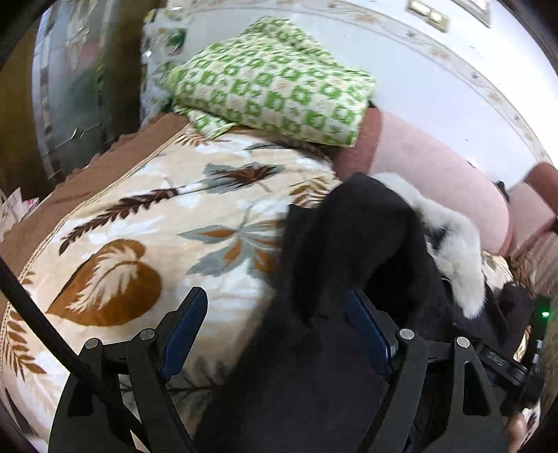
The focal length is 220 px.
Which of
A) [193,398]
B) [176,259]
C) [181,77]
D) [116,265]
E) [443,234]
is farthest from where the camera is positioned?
[181,77]

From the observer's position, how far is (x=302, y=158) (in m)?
0.485

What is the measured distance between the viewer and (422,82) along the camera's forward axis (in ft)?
1.619

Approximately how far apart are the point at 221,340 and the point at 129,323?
94 mm

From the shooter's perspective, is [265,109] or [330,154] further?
[330,154]

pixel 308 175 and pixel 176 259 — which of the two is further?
pixel 308 175

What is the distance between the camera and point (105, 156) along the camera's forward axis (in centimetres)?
33.4

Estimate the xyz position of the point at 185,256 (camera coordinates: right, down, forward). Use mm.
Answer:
(-109, 29, 236)

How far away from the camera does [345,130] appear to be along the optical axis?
38.8 cm

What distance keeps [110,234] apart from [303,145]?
46.5 cm

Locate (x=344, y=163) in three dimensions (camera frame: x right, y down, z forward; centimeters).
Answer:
(17.5, -17.9, 52.2)

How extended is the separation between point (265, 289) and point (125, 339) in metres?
0.163

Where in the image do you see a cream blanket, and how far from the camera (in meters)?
(157,226), 0.266 meters

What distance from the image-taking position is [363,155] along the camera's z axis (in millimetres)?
491

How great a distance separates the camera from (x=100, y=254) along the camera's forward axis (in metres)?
0.187

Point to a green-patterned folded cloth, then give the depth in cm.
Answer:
[275,84], 37.8 cm

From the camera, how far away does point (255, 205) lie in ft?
1.094

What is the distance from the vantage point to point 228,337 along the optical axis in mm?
185

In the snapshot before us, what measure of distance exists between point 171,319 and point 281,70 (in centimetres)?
49.3

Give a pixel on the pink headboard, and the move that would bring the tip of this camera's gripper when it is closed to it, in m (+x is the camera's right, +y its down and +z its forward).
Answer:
(435, 180), offset (0.432, -0.177, 0.330)
